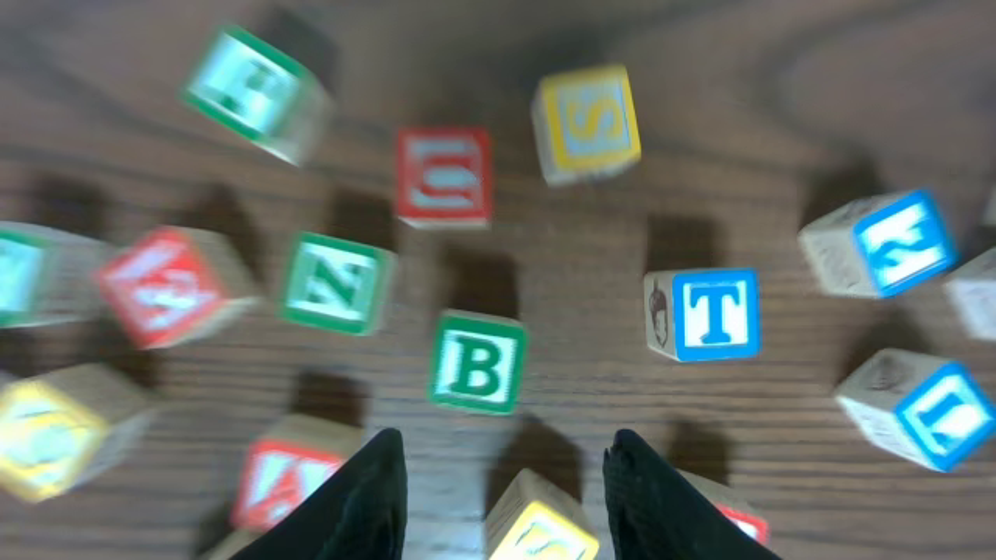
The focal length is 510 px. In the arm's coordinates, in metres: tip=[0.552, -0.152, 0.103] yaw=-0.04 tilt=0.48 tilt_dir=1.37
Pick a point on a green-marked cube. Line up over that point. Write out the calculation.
Green-marked cube: at (483, 341)
Spot straight below the gripper: (480, 384)
Offset right in the image: about 0.000 m
Offset up in the image: about 0.014 m
Image right, in the arm's axes = (cos(yaw), sin(yaw)) = (cos(-0.04), sin(-0.04)) = (0.999, -0.040)
Image up, in the arm's axes = (-sin(yaw), cos(yaw)) = (0.040, 0.999)
Move = offset right * image right + offset up * image up = 0.000 * (0.999, -0.040) + 0.014 * (0.040, 0.999) = (0.001, 0.014) m
Target = tip + move = (0.552, -0.152) + (0.001, 0.014) = (0.553, -0.138) m
Length of the move = sqrt(0.001^2 + 0.014^2) = 0.014 m
Already lined up (within 0.02 m)? 0.014 < 0.02, so yes
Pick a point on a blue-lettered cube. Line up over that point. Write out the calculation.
Blue-lettered cube: at (701, 302)
Spot straight below the gripper: (480, 384)
Offset right in the image: about 0.076 m
Offset up in the image: about 0.028 m
Image right, in the arm's axes = (cos(yaw), sin(yaw)) = (cos(-0.04), sin(-0.04)) = (0.999, -0.040)
Image up, in the arm's axes = (-sin(yaw), cos(yaw)) = (0.040, 0.999)
Move = offset right * image right + offset up * image up = 0.076 * (0.999, -0.040) + 0.028 * (0.040, 0.999) = (0.077, 0.025) m
Target = tip + move = (0.552, -0.152) + (0.077, 0.025) = (0.629, -0.127) m
Length of the move = sqrt(0.077^2 + 0.025^2) = 0.081 m
Already lined up (within 0.02 m)? 0.081 >= 0.02, so no
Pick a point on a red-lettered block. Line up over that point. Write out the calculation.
Red-lettered block: at (444, 154)
Spot straight below the gripper: (480, 384)
Offset right in the image: about -0.013 m
Offset up in the image: about 0.076 m
Image right, in the arm's axes = (cos(yaw), sin(yaw)) = (cos(-0.04), sin(-0.04)) = (0.999, -0.040)
Image up, in the arm's axes = (-sin(yaw), cos(yaw)) = (0.040, 0.999)
Move = offset right * image right + offset up * image up = -0.013 * (0.999, -0.040) + 0.076 * (0.040, 0.999) = (-0.010, 0.076) m
Target = tip + move = (0.552, -0.152) + (-0.010, 0.076) = (0.542, -0.076) m
Length of the move = sqrt((-0.010)^2 + 0.076^2) = 0.077 m
Already lined up (within 0.02 m)? 0.077 >= 0.02, so no
